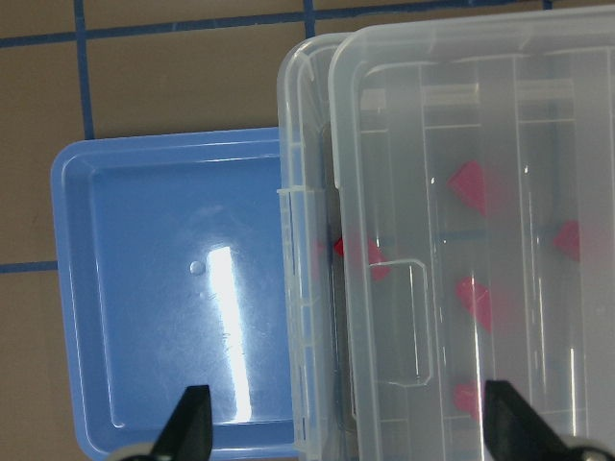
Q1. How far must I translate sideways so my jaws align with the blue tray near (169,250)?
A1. left by 16 cm

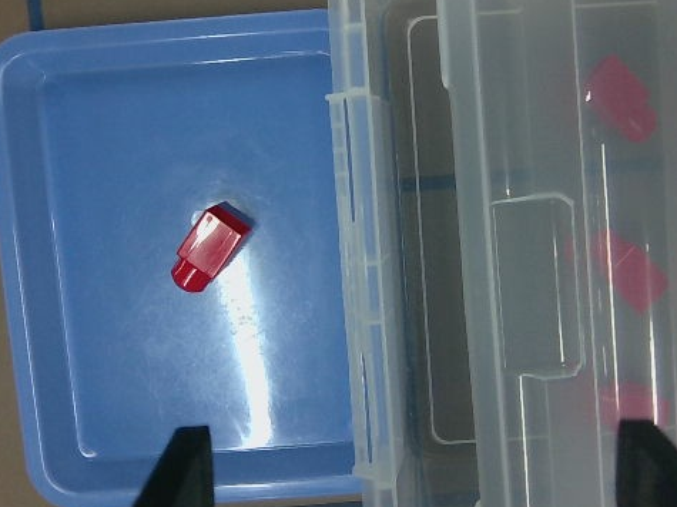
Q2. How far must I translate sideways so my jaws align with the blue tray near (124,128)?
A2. left by 18 cm

